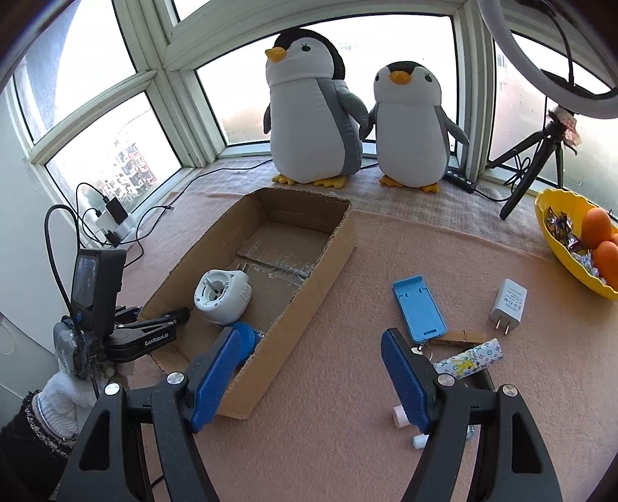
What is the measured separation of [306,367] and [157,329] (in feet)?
0.512

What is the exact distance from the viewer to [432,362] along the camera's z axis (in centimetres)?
19.6

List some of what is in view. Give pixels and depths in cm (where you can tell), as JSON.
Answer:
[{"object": "black tripod", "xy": [533, 170]}, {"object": "yellow bowl", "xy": [556, 239]}, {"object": "wooden clothespin", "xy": [459, 336], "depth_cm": 19.3}, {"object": "blue phone stand", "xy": [419, 309], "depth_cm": 22.3}, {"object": "white charger", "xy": [508, 303], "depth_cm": 18.4}, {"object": "open cardboard box", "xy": [328, 247], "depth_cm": 22.6}]

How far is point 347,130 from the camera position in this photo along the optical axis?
0.347m

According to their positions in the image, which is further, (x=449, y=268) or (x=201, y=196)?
(x=201, y=196)

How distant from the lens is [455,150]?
1.183 ft

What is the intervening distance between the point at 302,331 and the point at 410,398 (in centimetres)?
17.4

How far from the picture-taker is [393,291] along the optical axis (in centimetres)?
25.5

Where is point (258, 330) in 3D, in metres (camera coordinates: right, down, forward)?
(-0.057, 0.069, 0.255)

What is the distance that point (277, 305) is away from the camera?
0.890 ft

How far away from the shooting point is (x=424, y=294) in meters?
0.234

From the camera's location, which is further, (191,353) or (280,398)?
(191,353)

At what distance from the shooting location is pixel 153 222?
19.96 inches

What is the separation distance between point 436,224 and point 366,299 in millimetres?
161

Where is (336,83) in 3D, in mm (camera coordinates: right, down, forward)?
(42, -299, 298)

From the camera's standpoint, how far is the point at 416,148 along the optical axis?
0.299 m

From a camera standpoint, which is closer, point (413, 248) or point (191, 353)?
point (191, 353)

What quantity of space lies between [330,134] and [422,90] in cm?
16.8
